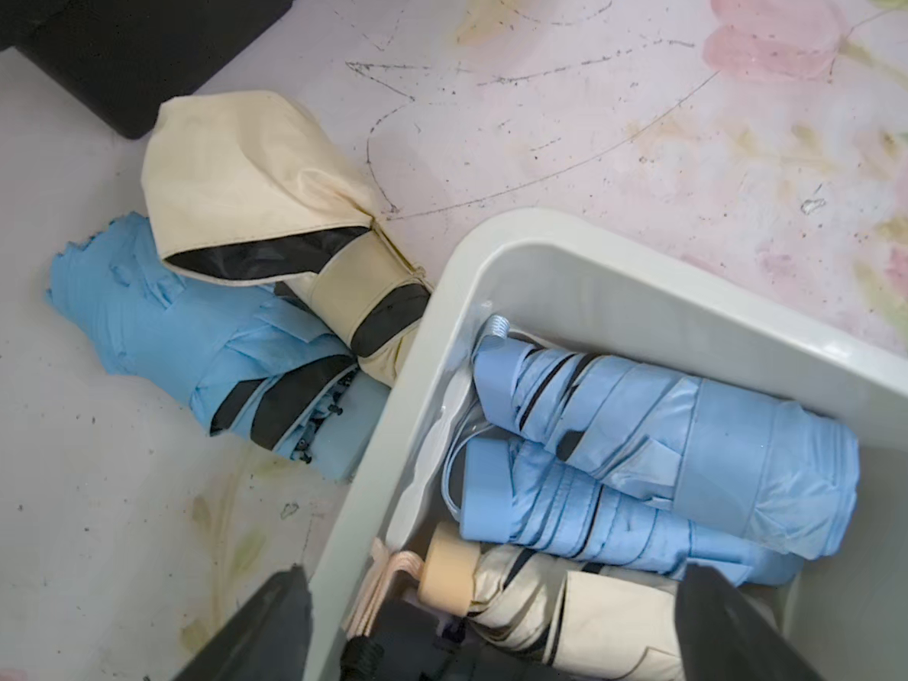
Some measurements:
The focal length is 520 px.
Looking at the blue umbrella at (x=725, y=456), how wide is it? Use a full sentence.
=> The physical width of the blue umbrella at (x=725, y=456) comes out to 55 millimetres.
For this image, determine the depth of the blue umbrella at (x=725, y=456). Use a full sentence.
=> Seen from the camera, the blue umbrella at (x=725, y=456) lies at a depth of 195 millimetres.
